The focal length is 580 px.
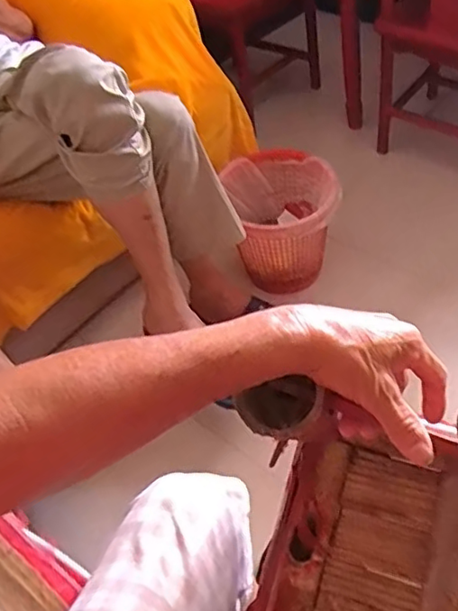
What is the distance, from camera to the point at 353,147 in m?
1.76

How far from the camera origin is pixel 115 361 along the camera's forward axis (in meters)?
0.33

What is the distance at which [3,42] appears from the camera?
1.20 metres

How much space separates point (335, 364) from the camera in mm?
349

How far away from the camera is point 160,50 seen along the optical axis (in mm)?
1307

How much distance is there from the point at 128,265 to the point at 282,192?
1.497 ft

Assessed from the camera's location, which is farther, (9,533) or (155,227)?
(155,227)

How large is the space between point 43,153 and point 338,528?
80.5cm

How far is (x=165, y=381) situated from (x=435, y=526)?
38.7 centimetres

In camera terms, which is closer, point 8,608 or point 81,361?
point 81,361

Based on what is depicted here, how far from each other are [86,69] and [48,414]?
0.66 metres

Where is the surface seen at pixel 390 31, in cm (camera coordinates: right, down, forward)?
(44.0, -74.5, 146.9)

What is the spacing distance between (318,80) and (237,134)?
725mm

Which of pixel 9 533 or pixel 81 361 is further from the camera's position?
pixel 9 533

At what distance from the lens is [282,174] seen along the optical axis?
54.08 inches

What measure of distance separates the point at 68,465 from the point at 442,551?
1.343ft

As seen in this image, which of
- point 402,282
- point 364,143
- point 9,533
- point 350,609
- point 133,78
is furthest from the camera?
point 364,143

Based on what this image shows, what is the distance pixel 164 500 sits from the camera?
0.61m

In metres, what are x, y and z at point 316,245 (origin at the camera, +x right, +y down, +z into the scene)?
(0.203, -0.140, 1.300)

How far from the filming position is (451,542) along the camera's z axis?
561 mm

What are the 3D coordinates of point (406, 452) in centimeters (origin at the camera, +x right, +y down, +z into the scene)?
(11.6, 9.5, 37.1)

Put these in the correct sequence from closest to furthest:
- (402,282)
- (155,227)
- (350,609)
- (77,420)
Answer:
(77,420) < (350,609) < (155,227) < (402,282)

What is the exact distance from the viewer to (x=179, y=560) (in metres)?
0.56
